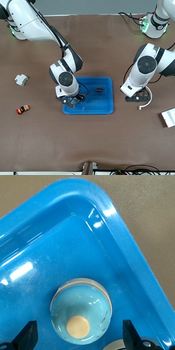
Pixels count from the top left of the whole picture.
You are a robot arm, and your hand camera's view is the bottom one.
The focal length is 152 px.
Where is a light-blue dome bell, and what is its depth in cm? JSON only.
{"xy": [81, 311], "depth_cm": 13.2}
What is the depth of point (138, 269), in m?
0.132
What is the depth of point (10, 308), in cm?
16.9
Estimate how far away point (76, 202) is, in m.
0.128
